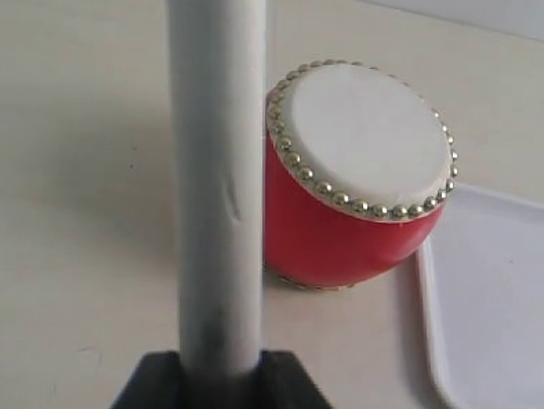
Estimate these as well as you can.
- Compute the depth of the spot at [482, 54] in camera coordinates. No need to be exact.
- 0.68 meters
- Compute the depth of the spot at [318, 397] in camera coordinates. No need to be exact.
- 0.10 meters
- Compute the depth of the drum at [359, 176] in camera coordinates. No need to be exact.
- 0.39 meters
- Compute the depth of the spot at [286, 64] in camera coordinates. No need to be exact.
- 0.59 meters
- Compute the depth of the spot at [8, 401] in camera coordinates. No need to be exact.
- 0.36 meters
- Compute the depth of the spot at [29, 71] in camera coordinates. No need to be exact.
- 0.49 meters
